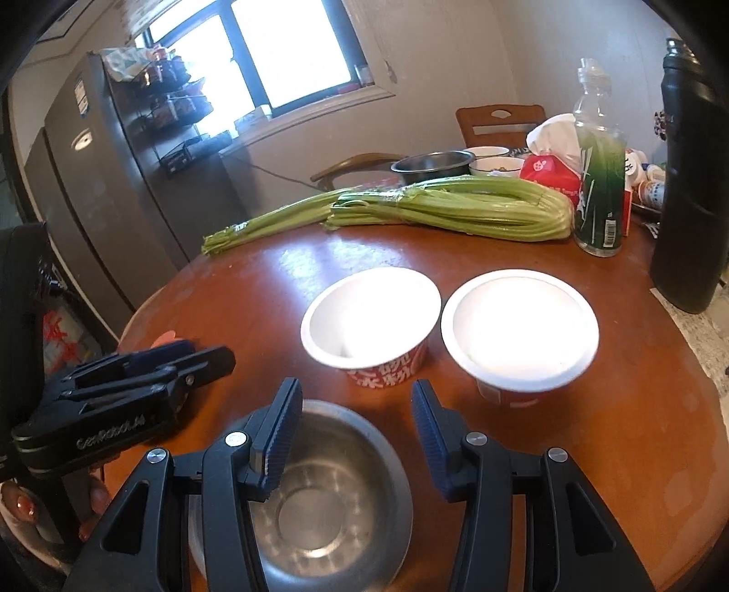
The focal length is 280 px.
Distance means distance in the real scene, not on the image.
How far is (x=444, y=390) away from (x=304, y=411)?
0.103 meters

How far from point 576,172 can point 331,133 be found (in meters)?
1.185

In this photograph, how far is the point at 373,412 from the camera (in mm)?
203

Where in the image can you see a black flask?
(684, 182)

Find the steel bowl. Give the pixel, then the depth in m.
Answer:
[319,501], 0.157 m

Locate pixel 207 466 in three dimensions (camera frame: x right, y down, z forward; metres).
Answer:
(-0.042, 0.043, 0.061)

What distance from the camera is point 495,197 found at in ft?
1.008

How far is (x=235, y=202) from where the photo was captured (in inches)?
50.82

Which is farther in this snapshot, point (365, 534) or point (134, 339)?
point (134, 339)

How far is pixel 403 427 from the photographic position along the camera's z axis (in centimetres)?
18.7

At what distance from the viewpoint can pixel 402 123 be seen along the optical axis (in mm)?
1091

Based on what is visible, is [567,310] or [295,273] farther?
[295,273]

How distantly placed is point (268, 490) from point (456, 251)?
1.077 ft

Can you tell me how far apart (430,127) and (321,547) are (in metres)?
1.442

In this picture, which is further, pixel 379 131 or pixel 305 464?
pixel 379 131

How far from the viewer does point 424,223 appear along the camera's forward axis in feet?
1.246

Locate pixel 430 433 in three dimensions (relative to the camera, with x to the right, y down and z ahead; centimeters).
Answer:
(2.4, 4.2, 8.8)

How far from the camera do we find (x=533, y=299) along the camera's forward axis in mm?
185

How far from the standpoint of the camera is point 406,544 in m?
0.093
